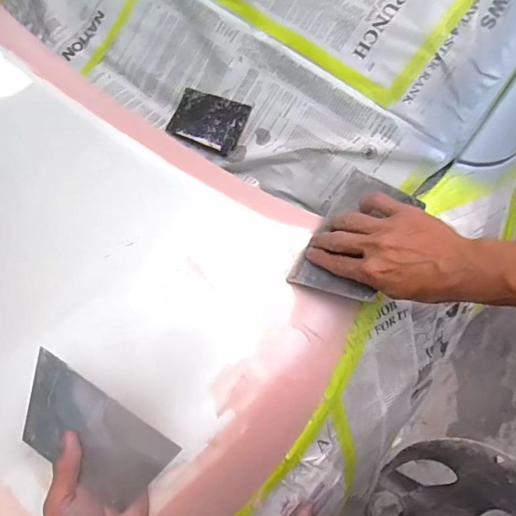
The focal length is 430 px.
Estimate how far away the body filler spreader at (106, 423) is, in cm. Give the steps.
Edge pixels: (39, 349), (179, 453)
Physical size ≈ 15.1 cm
Size in the image = √((179 − 39)² + (453 − 349)²) = 174 px
Distance = focal length × physical size / size in the image = 430 × 15.1 / 174 = 37.3 cm
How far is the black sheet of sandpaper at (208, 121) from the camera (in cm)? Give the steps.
Edge pixels: (177, 105), (242, 133)
Physical size ≈ 10.1 cm
Size in the image = √((242 − 177)² + (133 − 105)²) = 71 px
Distance = focal length × physical size / size in the image = 430 × 10.1 / 71 = 61.2 cm
